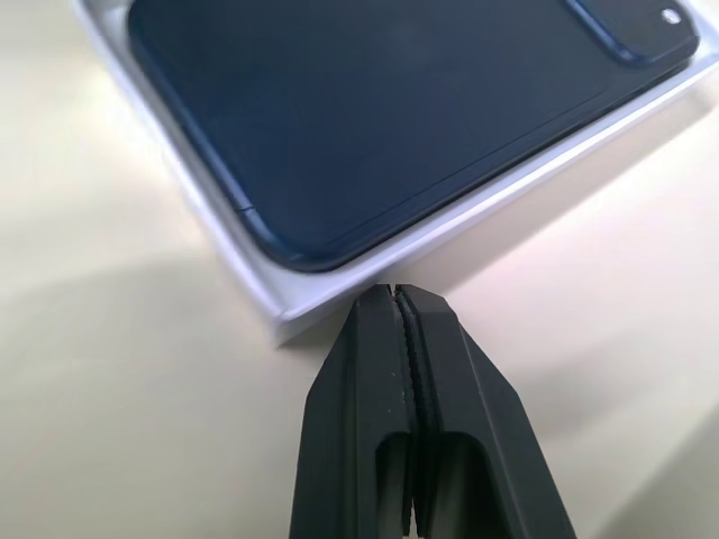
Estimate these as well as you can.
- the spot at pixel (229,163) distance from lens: 9.0 centimeters
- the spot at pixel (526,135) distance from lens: 10.5 centimeters
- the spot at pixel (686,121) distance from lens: 14.7 centimeters
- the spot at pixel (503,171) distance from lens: 10.3 centimeters
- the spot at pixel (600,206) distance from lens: 13.0 centimeters
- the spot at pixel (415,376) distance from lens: 6.7 centimeters
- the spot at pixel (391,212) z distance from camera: 9.1 centimeters
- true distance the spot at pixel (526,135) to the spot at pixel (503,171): 1.1 centimeters
